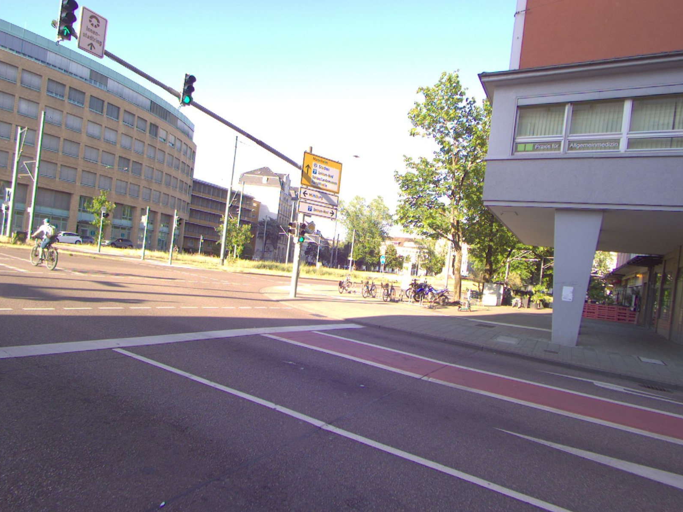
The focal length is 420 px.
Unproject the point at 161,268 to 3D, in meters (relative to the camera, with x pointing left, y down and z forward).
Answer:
(10.39, 0.70, 24.08)

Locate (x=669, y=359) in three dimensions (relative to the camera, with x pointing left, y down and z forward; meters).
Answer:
(-9.45, 2.87, 12.31)

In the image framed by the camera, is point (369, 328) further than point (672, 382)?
Yes

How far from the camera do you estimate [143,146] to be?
70.0m

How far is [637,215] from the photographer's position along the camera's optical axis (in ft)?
42.4

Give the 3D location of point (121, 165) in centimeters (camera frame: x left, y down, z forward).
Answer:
(3494, -1374, 6627)

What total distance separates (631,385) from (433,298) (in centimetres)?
1391

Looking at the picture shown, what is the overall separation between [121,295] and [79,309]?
2967 millimetres

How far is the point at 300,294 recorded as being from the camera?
20.8 m

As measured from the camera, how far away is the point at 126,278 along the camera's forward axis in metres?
15.9

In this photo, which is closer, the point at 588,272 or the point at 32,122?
the point at 588,272

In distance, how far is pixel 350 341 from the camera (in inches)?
366

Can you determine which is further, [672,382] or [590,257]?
[590,257]

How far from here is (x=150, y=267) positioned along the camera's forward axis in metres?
23.9

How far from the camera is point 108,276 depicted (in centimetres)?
1544

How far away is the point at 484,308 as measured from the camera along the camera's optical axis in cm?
2752

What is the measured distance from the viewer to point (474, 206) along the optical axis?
32.3 m

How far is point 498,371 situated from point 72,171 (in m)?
67.1

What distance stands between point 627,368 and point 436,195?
18.5 metres

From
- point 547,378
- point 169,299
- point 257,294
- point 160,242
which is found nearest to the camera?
point 547,378

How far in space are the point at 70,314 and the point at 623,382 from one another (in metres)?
11.3

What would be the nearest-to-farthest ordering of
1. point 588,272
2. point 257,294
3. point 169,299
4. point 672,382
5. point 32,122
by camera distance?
point 672,382 < point 169,299 < point 588,272 < point 257,294 < point 32,122

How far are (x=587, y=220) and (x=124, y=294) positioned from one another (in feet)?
44.7
